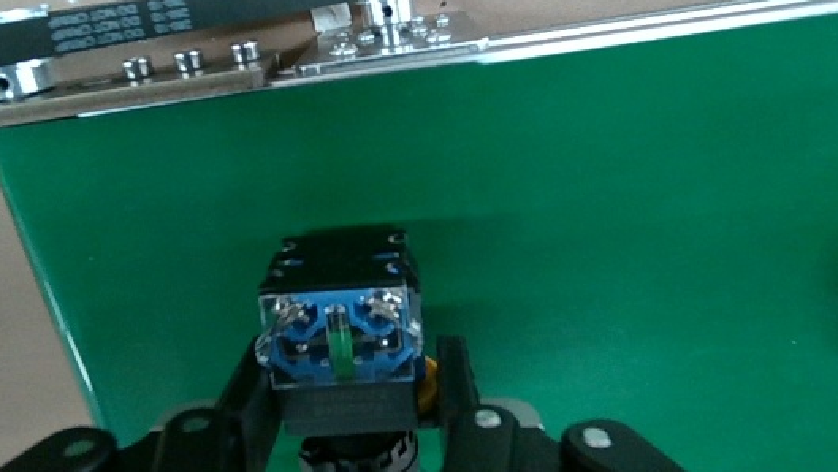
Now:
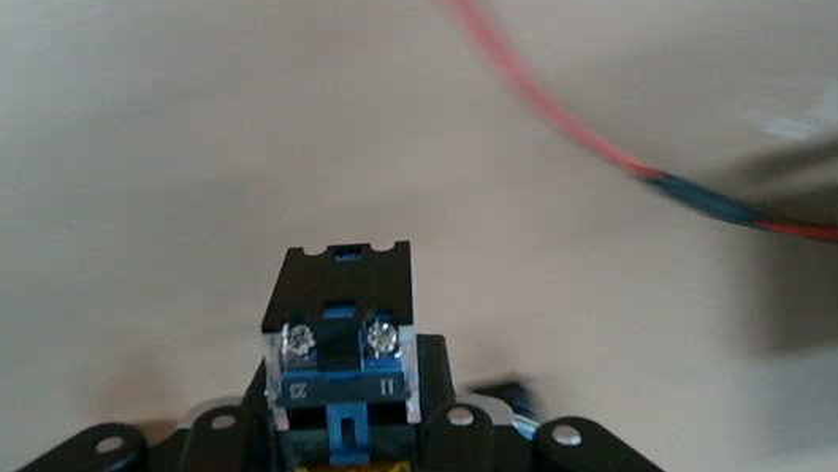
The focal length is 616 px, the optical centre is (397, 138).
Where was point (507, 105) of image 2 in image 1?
out of view
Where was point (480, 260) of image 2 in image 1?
out of view
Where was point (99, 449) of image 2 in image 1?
on the gripper
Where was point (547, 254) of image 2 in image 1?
out of view
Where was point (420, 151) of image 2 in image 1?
out of view
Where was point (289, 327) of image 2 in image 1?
on the gripper
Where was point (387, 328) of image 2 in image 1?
moved
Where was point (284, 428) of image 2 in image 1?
on the gripper
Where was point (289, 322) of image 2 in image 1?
on the gripper
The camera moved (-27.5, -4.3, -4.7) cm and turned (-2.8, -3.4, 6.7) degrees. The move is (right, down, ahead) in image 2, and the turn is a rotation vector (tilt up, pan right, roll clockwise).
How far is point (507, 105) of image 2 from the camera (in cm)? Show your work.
Match in image 1: out of view, so can't triangulate
Estimated depth ≈ 25.6 cm
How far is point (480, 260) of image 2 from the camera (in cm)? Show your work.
Match in image 1: out of view, so can't triangulate
Estimated depth ≈ 28.3 cm
